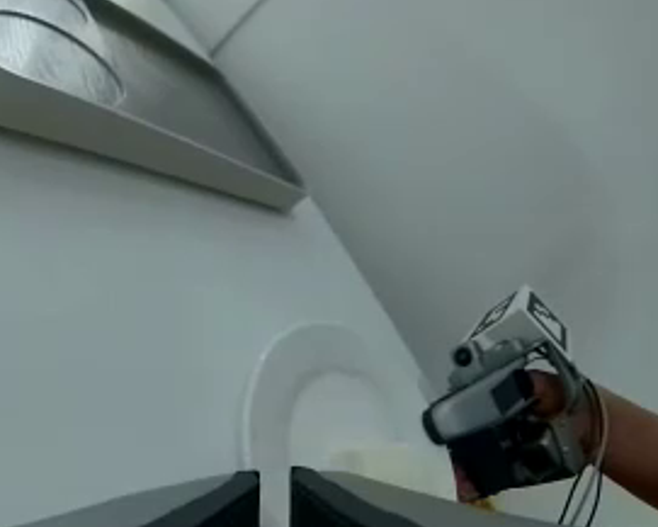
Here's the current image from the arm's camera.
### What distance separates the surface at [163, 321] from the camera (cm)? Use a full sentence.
The distance between the lens and the surface at [163, 321] is 15.0cm.

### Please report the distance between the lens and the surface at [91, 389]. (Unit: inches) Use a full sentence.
The surface at [91, 389] sits 4.0in from the camera.

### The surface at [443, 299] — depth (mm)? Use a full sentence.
The estimated depth of the surface at [443, 299] from the camera is 612mm.

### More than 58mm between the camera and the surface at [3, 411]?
Yes.

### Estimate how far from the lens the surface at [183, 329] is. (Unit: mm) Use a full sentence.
The camera is separated from the surface at [183, 329] by 158mm.

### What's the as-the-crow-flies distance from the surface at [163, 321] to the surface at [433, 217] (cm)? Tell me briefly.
Straight-line distance, the surface at [163, 321] to the surface at [433, 217]: 53.7cm.

